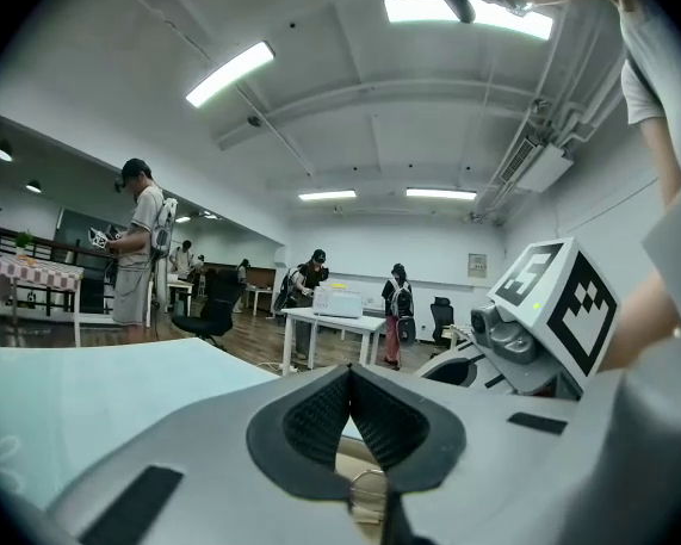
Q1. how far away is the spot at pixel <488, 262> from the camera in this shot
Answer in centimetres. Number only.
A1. 340

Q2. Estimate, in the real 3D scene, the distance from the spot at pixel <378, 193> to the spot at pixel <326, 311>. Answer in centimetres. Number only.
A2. 318

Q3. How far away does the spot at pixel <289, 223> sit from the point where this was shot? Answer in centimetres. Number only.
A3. 495

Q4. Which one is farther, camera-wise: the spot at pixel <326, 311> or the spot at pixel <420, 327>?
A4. spot at pixel <420, 327>

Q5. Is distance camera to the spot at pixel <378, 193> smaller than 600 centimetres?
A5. yes

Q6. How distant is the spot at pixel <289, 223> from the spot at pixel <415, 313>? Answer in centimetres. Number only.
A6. 406

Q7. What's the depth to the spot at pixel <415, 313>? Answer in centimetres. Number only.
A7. 382

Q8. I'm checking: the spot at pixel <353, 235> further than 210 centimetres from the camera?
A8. yes

